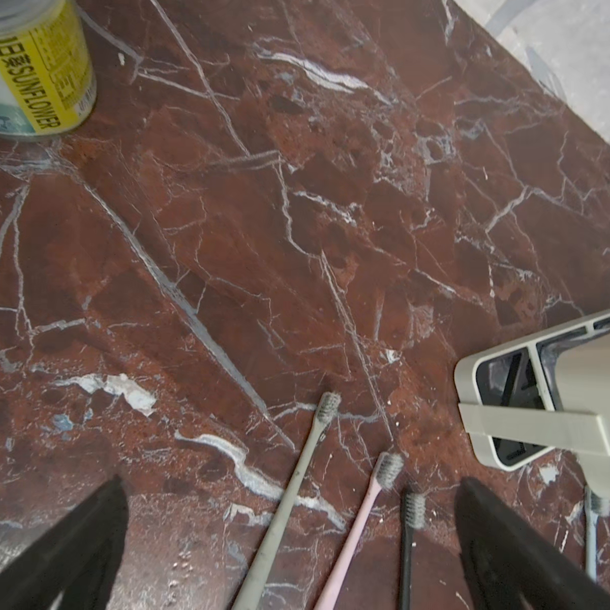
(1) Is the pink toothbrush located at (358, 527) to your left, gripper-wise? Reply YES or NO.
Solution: NO.
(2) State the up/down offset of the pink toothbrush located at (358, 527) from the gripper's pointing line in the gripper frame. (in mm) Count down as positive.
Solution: +141
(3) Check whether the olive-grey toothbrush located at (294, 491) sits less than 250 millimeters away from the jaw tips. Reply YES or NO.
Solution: YES.
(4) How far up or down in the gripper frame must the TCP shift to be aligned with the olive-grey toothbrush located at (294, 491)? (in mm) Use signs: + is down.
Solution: +111
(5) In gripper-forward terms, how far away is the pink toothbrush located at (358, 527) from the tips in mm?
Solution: 78
